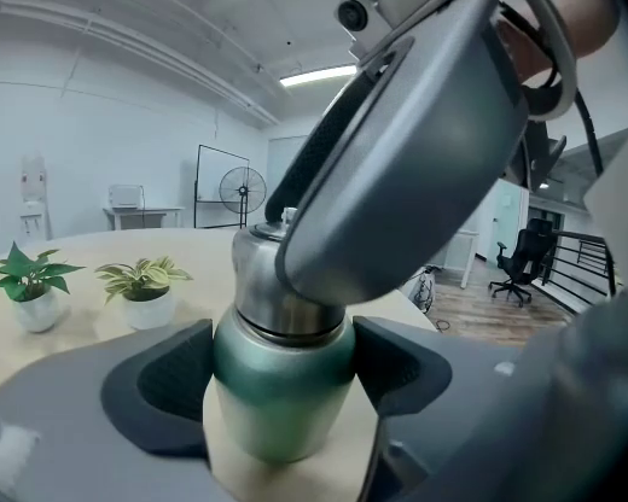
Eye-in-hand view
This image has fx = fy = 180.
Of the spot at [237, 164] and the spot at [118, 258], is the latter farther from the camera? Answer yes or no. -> no
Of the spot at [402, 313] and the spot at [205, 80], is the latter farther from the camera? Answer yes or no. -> yes
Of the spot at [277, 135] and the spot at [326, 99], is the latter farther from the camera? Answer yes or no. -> no
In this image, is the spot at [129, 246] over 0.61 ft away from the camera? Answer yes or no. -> yes
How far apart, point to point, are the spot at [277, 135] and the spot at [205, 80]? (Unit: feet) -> roughly 6.7 ft
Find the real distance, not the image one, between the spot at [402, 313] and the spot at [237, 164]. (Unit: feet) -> roughly 11.4 ft
